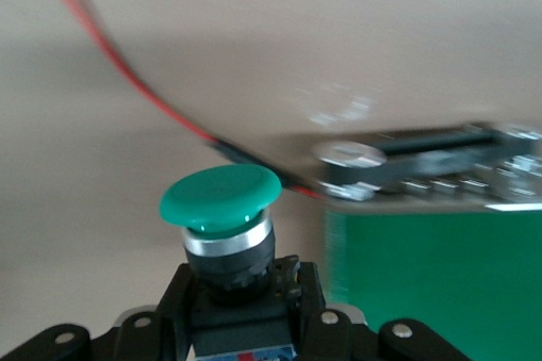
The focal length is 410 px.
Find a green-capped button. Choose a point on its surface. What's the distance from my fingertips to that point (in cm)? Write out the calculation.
Where the fingertips would meet: at (247, 286), depth ≈ 16.4 cm
Green-capped button: at (219, 199), depth ≈ 12.3 cm
Forward = object depth − fingertip depth = 12.3 − 16.4 = -4.1 cm
Right of the fingertips ≈ -0.6 cm
Down from the fingertips ≈ -4.2 cm
Straight-line distance = √(forward² + right² + down²) = √((-4.1)² + (-0.6)² + (-4.2)²) = 5.9 cm
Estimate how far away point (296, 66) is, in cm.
24.4
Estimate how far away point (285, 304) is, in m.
0.128
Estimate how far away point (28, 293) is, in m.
0.294
